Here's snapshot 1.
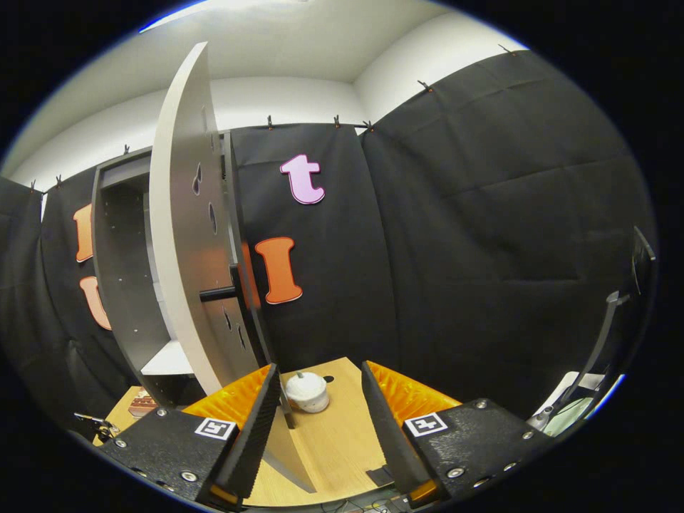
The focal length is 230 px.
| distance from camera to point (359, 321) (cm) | 87 |
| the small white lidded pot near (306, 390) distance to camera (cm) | 47 |
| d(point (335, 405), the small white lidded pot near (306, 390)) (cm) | 12 |
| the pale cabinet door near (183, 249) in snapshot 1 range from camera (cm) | 11 |
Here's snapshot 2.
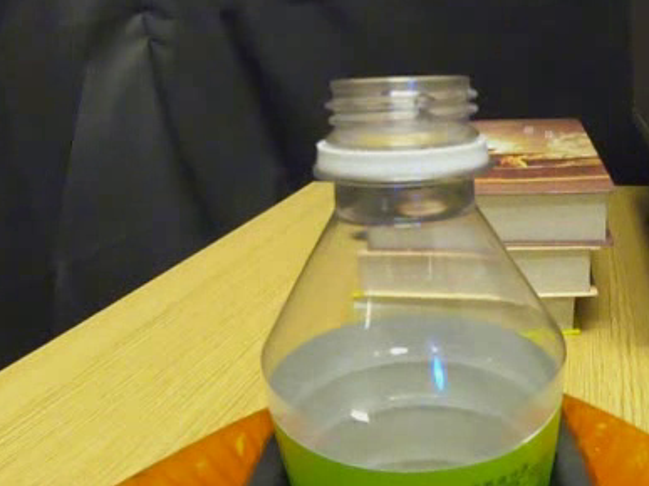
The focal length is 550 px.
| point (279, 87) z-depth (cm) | 87 |
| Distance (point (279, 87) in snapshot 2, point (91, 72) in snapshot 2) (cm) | 33 |
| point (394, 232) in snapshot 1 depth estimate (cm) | 94 |
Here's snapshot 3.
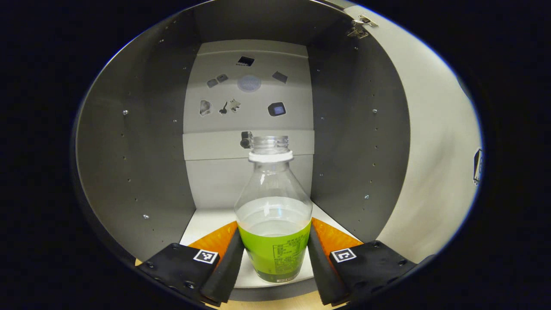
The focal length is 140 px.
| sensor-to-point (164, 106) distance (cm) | 19 |
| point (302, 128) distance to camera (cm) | 36 |
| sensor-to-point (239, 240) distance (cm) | 10 |
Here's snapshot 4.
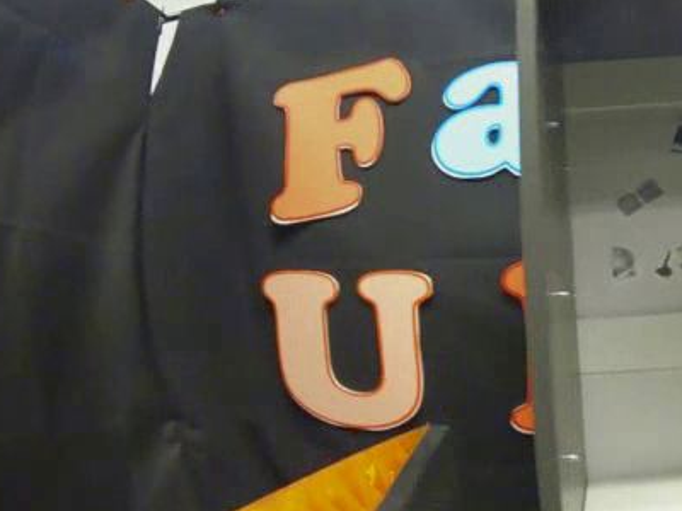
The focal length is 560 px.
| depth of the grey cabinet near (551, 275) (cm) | 38 |
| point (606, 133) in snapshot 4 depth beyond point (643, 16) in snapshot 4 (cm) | 17 |
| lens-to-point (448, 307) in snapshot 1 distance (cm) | 78 |
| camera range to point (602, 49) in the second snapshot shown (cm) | 60 |
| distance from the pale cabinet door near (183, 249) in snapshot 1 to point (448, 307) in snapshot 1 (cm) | 86 |
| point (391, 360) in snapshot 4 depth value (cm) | 89 |
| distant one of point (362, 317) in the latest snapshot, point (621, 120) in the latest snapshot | point (362, 317) in the latest snapshot |
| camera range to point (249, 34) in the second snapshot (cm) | 84 |
